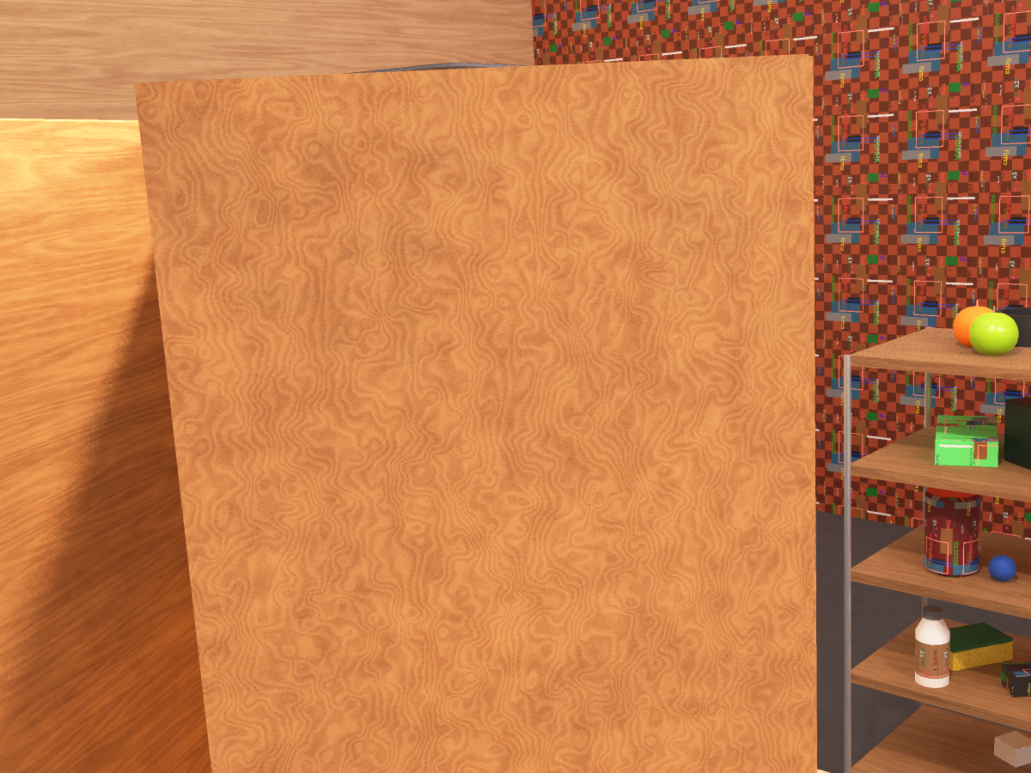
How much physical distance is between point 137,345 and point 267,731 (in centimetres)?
33.2

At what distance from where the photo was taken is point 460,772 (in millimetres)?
493

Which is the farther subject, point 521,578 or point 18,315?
point 18,315

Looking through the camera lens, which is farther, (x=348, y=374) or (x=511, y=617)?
(x=511, y=617)

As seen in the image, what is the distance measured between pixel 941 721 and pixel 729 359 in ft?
6.110

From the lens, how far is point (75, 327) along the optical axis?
67.1 cm

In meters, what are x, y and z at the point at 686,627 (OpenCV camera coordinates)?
(0.072, 0.101, 0.501)

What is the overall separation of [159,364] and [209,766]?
0.915 feet

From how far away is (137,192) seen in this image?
73.2 cm

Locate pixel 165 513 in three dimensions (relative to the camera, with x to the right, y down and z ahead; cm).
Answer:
(-22.3, 8.1, 76.2)

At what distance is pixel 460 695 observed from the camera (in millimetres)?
487

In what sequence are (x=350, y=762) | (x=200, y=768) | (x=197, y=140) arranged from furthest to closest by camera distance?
(x=200, y=768), (x=350, y=762), (x=197, y=140)

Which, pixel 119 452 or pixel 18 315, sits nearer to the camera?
pixel 18 315

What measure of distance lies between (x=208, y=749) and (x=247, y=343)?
18.33 inches

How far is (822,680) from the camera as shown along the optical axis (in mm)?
2718

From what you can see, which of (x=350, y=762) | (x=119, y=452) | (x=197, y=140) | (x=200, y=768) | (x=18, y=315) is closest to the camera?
(x=197, y=140)

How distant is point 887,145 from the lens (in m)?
3.557

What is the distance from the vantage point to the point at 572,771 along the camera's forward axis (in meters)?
0.503

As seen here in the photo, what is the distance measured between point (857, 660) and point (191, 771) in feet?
7.521

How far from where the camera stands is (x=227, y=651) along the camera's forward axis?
46.4 cm

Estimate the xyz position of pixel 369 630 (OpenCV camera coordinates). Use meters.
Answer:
(-0.058, 0.097, 0.474)

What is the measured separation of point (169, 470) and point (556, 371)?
1.262 ft

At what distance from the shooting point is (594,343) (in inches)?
18.55
